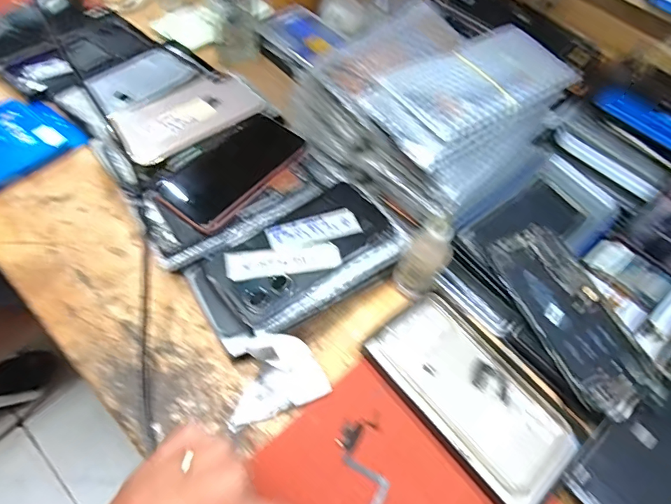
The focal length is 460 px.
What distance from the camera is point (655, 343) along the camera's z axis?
0.410 m

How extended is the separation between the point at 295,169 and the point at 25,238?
0.262 m

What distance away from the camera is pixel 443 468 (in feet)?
1.171

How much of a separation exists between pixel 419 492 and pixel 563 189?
329 mm

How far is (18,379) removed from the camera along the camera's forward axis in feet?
3.176

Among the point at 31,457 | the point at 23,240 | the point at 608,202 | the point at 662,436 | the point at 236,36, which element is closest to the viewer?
the point at 662,436

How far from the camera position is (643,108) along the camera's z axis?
0.427 m

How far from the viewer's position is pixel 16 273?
40.2 centimetres

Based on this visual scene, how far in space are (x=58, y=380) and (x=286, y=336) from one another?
2.833 ft

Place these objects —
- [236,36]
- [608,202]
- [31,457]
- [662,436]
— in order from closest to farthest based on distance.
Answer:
1. [662,436]
2. [608,202]
3. [236,36]
4. [31,457]

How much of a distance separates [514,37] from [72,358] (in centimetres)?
48.2

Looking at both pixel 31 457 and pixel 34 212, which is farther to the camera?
pixel 31 457

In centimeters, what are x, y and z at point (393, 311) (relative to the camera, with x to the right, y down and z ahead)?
(5.2, 5.4, 42.1)

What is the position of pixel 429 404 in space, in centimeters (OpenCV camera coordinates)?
(7.7, 12.5, 38.4)

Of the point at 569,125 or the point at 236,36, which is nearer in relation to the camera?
the point at 569,125

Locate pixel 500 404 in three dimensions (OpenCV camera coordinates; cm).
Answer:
(13.7, 12.7, 38.9)

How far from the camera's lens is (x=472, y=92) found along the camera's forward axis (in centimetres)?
38.9

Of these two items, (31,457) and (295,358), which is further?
(31,457)

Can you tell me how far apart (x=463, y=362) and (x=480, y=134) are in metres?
0.194

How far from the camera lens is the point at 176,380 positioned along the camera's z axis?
37.3cm

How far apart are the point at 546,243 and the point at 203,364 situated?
32.5 cm

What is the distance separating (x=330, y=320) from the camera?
0.419m

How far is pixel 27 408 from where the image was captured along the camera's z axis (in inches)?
37.91
